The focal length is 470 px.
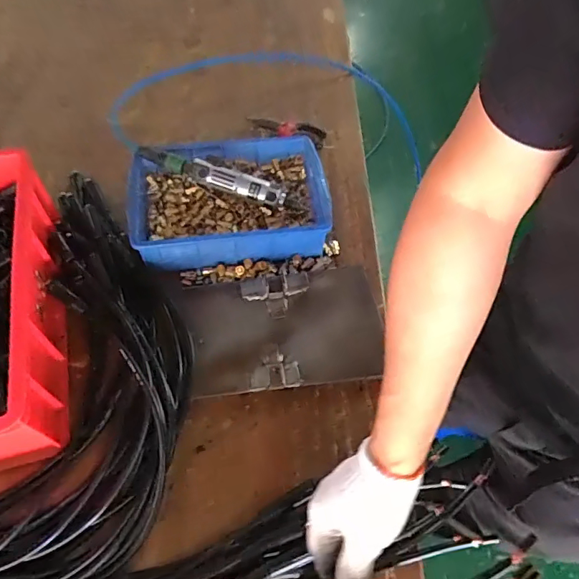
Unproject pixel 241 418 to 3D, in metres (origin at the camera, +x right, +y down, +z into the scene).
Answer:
(-0.063, 0.168, 0.605)

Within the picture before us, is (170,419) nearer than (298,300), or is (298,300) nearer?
(170,419)

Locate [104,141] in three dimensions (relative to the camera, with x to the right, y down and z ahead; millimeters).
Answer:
(-356, -284, 888)

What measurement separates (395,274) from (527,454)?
0.338 metres

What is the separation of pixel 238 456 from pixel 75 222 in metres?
0.439

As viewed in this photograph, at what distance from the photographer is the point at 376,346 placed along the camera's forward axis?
2.318 feet

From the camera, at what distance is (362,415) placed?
0.609m

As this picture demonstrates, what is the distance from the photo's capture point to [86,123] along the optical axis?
94.6 cm

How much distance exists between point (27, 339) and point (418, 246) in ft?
1.433

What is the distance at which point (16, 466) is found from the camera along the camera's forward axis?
560 millimetres

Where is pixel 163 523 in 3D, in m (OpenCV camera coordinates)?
(-0.147, 0.272, 0.543)

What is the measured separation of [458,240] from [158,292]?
1.414 feet

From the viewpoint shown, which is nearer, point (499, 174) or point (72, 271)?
point (499, 174)

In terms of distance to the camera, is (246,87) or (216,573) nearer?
(216,573)

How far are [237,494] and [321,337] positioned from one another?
239 mm

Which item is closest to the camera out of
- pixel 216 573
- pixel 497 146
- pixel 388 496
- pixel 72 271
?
pixel 497 146

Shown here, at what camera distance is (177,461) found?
576 mm

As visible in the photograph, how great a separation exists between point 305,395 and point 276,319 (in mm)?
117

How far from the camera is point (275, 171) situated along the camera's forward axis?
2.582 feet

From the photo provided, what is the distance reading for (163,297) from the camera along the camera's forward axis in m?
0.659

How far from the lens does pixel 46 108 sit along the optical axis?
0.930 metres

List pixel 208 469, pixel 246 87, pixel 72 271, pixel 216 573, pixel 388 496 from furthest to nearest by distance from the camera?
pixel 246 87, pixel 72 271, pixel 208 469, pixel 216 573, pixel 388 496

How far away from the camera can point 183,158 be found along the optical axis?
0.741 meters
